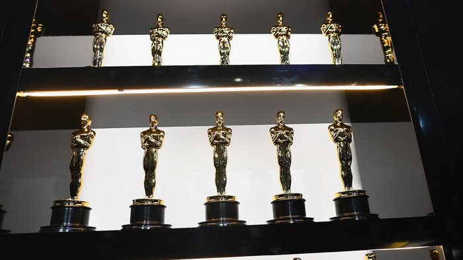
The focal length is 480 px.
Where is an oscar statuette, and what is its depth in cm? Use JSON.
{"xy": [73, 206], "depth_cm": 128.8}
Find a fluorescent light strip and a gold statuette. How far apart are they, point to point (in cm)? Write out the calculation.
Fluorescent light strip: at (186, 90), depth ≈ 133.4 cm
Gold statuette: at (79, 154), depth ≈ 136.9 cm
Difference across the image ≈ 35.8 cm
Depth difference = 136.9 - 133.4 = 3.5 cm
Distance = √(difference across the image² + depth difference²) = √(35.8² + 3.5²) = 36.0 cm
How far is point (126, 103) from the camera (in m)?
1.485
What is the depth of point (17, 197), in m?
1.477
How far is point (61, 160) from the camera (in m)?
1.535
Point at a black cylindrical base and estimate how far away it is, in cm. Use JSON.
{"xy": [69, 219], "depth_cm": 127.7}
